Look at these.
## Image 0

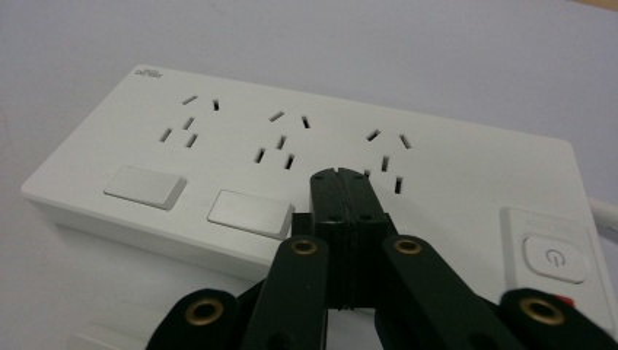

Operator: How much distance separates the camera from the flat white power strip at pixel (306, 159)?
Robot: 12.9 centimetres
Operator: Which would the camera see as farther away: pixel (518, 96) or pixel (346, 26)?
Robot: pixel (346, 26)
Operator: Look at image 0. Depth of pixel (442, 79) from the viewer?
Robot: 19.6 centimetres
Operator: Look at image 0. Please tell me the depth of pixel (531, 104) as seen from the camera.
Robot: 18.2 centimetres
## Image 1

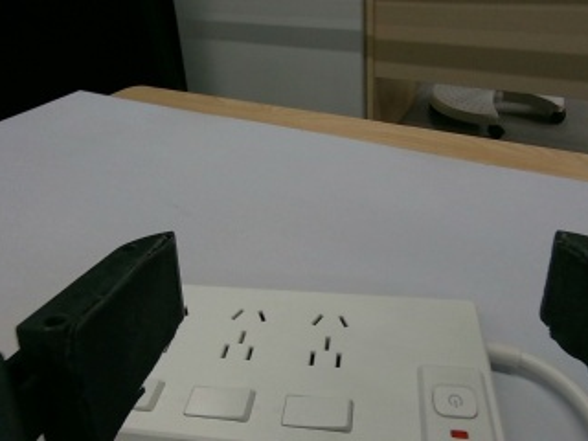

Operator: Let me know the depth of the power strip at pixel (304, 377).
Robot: 18.4 centimetres
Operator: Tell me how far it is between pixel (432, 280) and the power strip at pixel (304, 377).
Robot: 11.4 centimetres
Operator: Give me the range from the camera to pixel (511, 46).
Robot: 115.9 centimetres
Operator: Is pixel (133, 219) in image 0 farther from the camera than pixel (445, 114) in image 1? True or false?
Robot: false
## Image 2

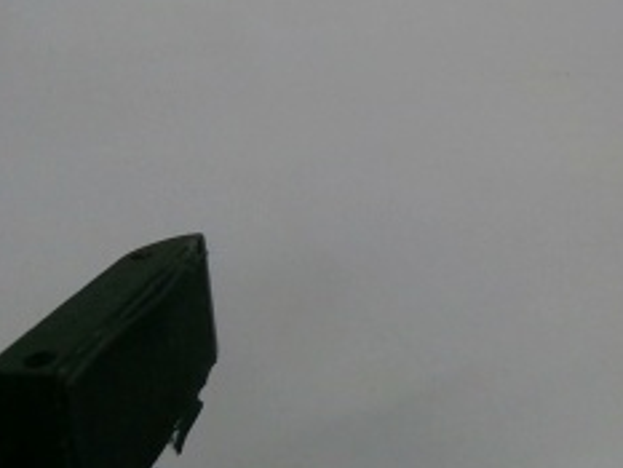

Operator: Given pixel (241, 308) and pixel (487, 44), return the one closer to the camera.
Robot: pixel (241, 308)
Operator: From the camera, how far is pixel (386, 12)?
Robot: 38.2 centimetres
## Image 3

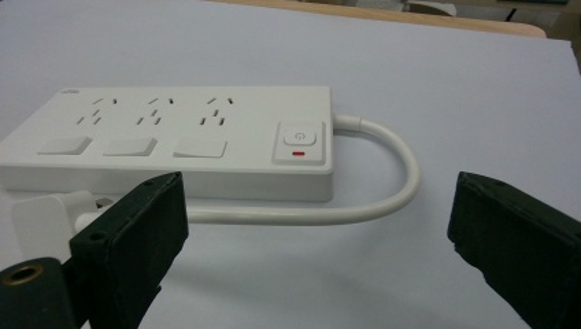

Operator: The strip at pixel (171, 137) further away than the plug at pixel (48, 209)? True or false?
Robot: true
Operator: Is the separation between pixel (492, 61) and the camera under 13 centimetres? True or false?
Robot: false
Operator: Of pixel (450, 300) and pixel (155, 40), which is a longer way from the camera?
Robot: pixel (155, 40)
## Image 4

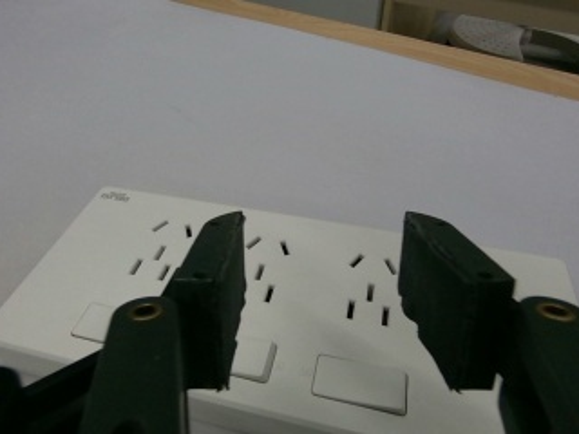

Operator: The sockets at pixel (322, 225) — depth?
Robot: 17.4 centimetres
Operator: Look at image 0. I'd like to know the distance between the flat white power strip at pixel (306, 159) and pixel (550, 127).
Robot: 14.0 centimetres
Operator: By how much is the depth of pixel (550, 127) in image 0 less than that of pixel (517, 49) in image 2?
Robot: 18.9 centimetres
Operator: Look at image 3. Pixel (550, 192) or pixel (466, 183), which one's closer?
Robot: pixel (466, 183)
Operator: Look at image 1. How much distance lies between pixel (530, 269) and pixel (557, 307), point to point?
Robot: 19.5 centimetres
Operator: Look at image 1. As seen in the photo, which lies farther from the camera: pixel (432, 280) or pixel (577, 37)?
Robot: pixel (577, 37)
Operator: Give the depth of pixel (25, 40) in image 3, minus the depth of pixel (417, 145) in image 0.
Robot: 24.5 centimetres
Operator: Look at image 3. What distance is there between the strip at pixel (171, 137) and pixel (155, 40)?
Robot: 23.0 centimetres
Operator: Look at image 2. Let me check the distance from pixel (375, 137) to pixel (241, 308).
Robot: 11.7 centimetres
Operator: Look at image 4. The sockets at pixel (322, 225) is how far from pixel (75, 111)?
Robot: 22.8 centimetres
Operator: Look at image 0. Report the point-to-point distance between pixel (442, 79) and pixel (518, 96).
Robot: 4.4 centimetres
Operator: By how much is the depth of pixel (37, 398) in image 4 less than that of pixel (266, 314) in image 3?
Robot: 6.9 centimetres
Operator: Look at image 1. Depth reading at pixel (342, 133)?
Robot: 47.5 centimetres
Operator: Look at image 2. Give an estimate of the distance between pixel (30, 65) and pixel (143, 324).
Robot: 27.4 centimetres
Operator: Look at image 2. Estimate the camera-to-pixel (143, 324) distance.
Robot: 7.3 centimetres
